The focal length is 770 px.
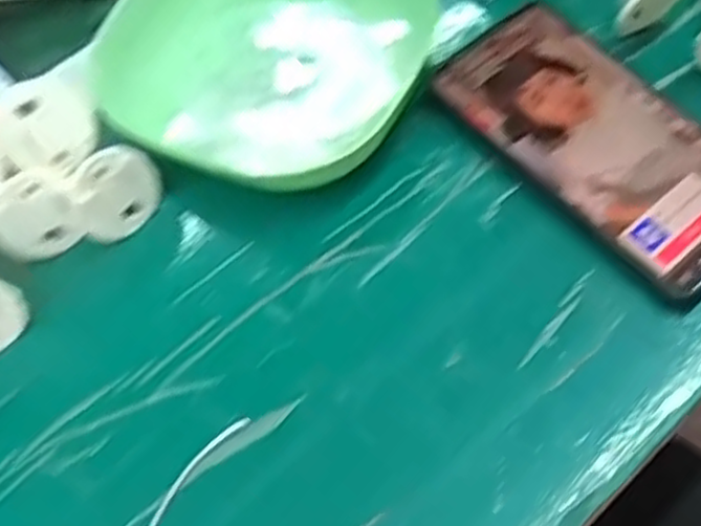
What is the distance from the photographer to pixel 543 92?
0.359m

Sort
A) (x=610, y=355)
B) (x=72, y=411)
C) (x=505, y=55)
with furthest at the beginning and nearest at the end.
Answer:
(x=505, y=55) > (x=72, y=411) > (x=610, y=355)

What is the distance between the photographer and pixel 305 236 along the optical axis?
35.5cm

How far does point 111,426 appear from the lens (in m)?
0.323

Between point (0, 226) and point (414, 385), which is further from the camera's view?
point (0, 226)

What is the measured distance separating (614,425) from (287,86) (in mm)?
225

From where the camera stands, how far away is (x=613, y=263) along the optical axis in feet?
1.037

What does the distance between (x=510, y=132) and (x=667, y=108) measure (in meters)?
0.073

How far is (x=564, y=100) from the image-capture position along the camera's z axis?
356mm

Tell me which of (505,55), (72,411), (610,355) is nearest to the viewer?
(610,355)

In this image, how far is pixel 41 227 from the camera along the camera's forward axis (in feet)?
1.184

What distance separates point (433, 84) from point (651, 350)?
0.529ft

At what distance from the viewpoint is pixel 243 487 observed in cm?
29.7

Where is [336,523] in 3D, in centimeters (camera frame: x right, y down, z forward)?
(-0.6, 9.9, 28.6)

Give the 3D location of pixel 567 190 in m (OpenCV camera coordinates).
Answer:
(0.095, -0.032, 0.333)

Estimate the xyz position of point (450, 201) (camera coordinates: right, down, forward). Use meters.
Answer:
(0.046, -0.027, 0.352)

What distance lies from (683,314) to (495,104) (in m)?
0.131

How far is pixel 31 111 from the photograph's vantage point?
0.355 meters

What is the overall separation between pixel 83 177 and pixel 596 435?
235 millimetres

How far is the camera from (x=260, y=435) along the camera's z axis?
1.000 feet

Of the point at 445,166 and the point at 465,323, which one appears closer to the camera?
the point at 465,323

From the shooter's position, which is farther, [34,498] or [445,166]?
[445,166]

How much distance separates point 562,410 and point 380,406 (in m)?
0.073
